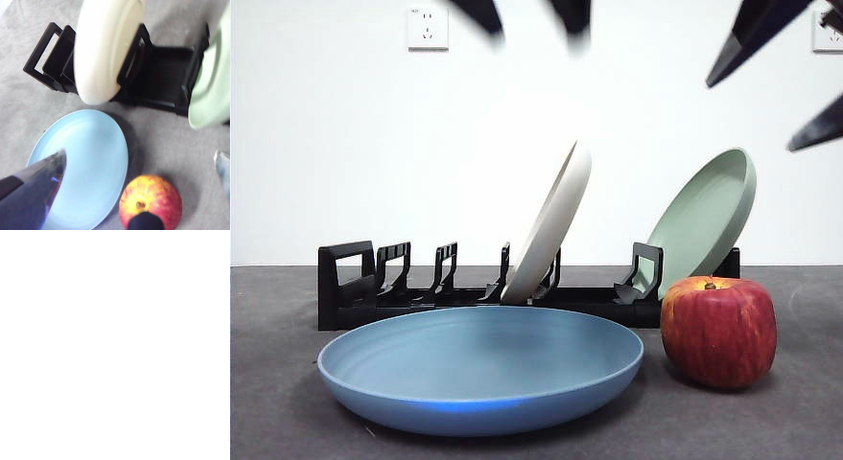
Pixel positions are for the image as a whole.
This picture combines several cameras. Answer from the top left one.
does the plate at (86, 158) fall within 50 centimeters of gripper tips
Yep
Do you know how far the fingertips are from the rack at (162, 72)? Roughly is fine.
26 centimeters.
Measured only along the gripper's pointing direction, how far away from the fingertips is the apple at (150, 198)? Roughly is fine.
Around 7 centimeters to go.
